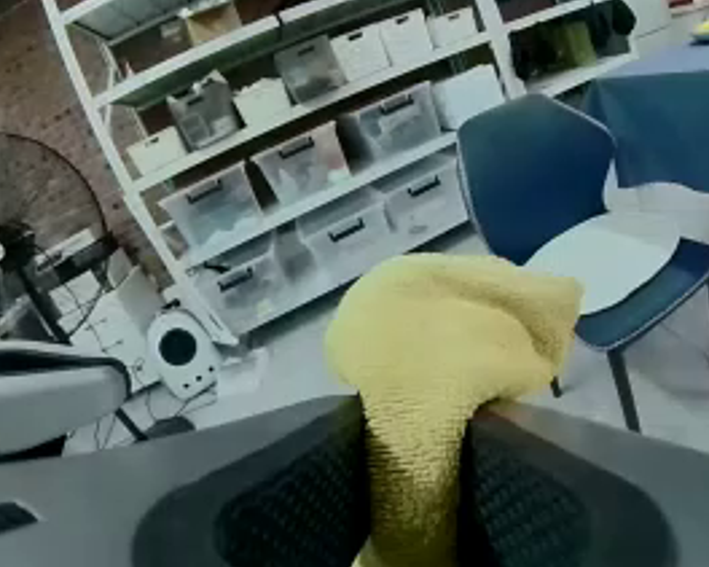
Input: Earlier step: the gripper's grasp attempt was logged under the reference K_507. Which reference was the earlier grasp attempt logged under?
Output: K_507
Input: What distance separates the cloth seen at (428, 417) from the chair seen at (576, 213)?
Output: Close to 1048 mm.
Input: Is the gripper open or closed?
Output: Closed on a cloth
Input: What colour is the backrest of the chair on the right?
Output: The backrest of the chair is dark blue.
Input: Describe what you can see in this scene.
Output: A gripper is holding a piece of fabric in the foreground of a cluttered room. Behind it are white shelves filled with plastic storage bins, with a chair on the right and a fan on the left near a brick wall.
